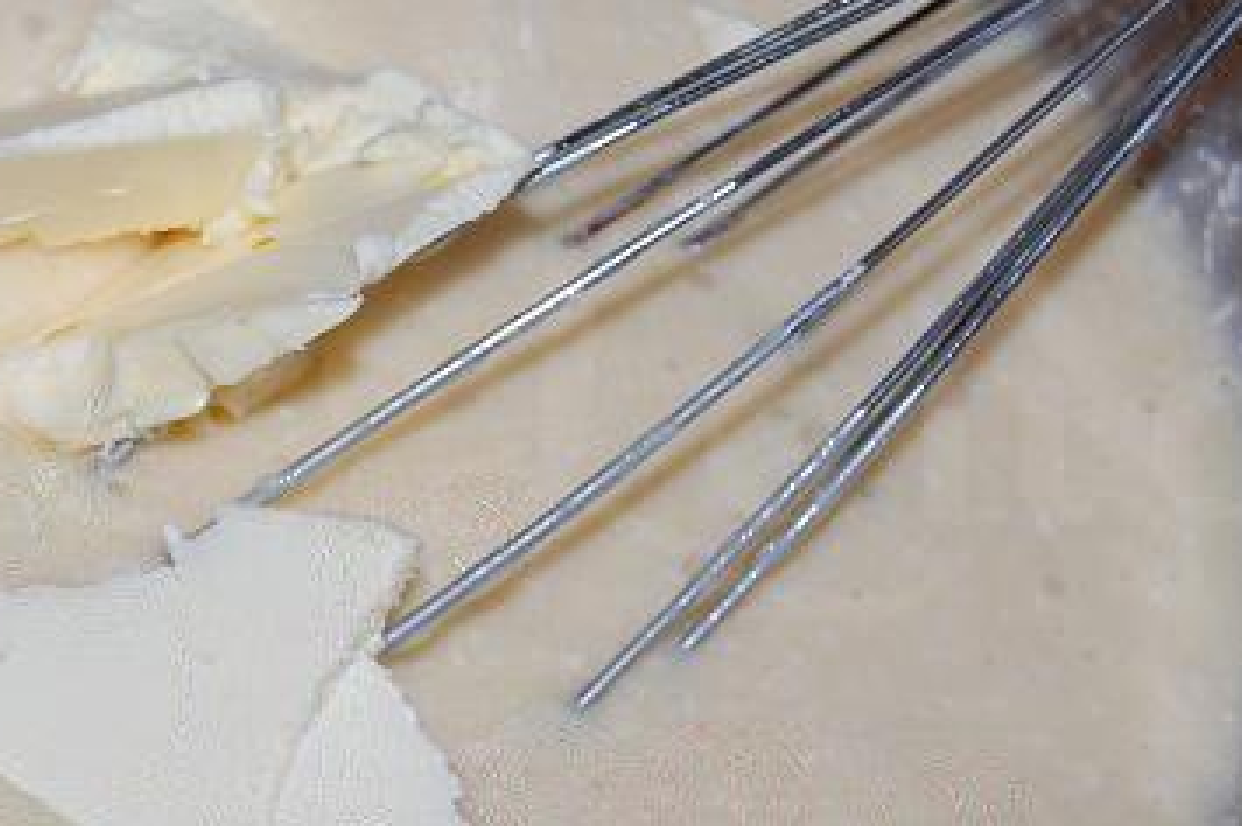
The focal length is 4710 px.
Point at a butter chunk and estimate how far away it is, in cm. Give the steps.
Position in the image: (260, 271)
Edge pixels: (8, 425), (484, 124)
Size in pixels = √((484 - 8)² + (425 - 124)²) = 563 px
True size ≈ 5.6 cm
Depth = focal length × true size / size in pixels = 4710 × 5.6 / 563 = 46.8 cm
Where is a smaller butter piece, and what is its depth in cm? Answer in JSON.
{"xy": [96, 169], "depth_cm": 47.3}
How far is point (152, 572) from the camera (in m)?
0.458
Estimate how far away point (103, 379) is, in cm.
46.7
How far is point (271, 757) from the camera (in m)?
0.445
